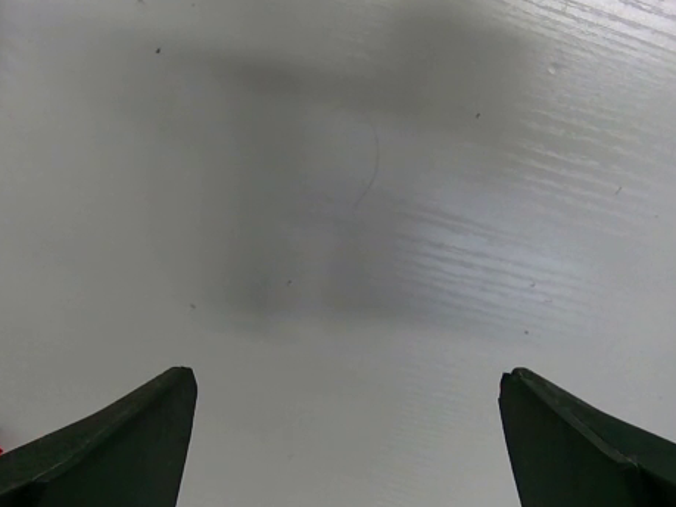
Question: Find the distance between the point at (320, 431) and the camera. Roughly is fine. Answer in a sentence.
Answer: From the viewpoint of this photo, the point at (320, 431) is 0.25 metres away.

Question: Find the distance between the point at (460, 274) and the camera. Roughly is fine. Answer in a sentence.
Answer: From the viewpoint of this photo, the point at (460, 274) is 0.20 metres away.

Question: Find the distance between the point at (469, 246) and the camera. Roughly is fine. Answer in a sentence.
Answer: From the viewpoint of this photo, the point at (469, 246) is 0.20 metres away.

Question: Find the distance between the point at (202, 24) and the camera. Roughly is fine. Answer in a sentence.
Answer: From the viewpoint of this photo, the point at (202, 24) is 0.18 metres away.

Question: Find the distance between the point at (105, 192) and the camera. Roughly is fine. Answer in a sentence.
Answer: From the viewpoint of this photo, the point at (105, 192) is 0.21 metres away.

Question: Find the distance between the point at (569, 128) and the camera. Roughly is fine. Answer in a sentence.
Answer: From the viewpoint of this photo, the point at (569, 128) is 0.18 metres away.

